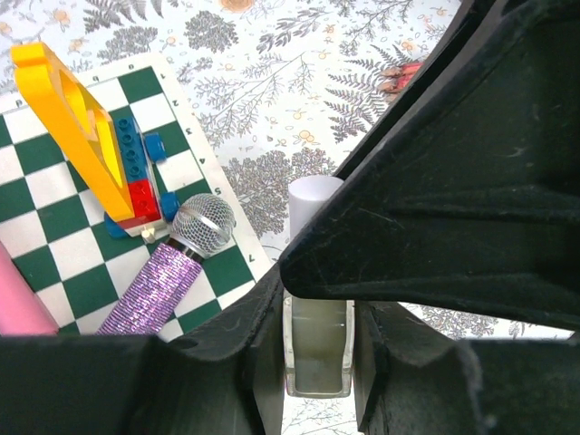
(1) Of the purple glitter microphone near [166, 272] and the point near [75, 127], is the latter farther from the camera? Return a boolean.
Solution: false
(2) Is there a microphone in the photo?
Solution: Yes, there is a microphone in the photo.
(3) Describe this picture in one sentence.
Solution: A black gripper is at a small clear bottle with a white cap, over a leaf-patterned cloth where a toy microphone and some toy building blocks rest on a checkered board.
(4) Please give distance of the spot at [160, 265] from the white cap near [313, 199]. Measure in cm. A rough figure will do.
Solution: 25 centimetres
(5) Of the two, the spot at [359, 285] and the green-and-white checkered mat near [3, 172], which is closest to the camera?
Solution: the spot at [359, 285]
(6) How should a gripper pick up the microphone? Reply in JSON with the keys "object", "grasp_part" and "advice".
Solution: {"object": "microphone", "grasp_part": "handle", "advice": "Close the fingers across the handle with gentle force and avoid squeezing the mesh head."}
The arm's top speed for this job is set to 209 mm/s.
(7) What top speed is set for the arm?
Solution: 209 mm/s
(8) how far away is the spot at [448, 47] from the camera in this shot
Measure in cm. A rough figure will do.
Solution: 9 centimetres
